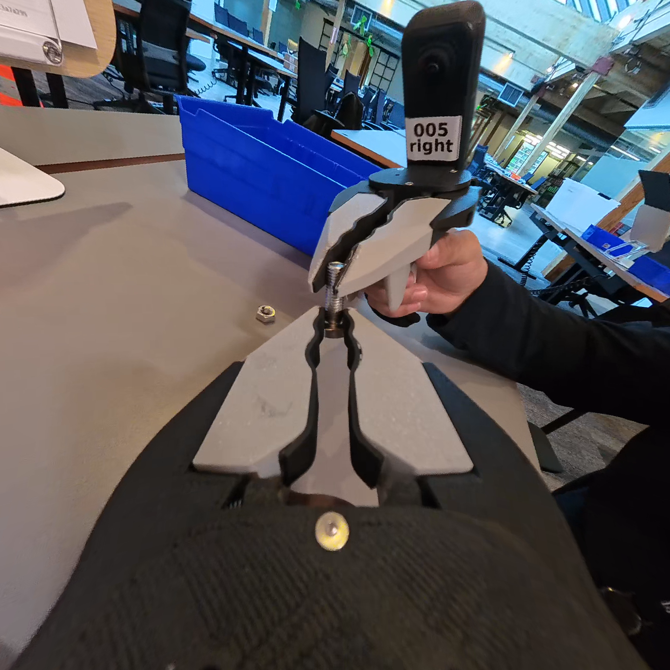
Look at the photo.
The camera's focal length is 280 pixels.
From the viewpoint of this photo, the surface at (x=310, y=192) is 32.7 centimeters away.
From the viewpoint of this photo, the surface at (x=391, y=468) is 6.7 centimeters away.
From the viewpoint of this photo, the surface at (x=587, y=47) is 468.4 centimeters away.
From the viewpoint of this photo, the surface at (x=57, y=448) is 14.5 centimeters away.
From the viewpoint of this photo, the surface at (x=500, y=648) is 3.8 centimeters away.
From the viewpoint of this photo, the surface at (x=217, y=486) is 6.0 centimeters away.
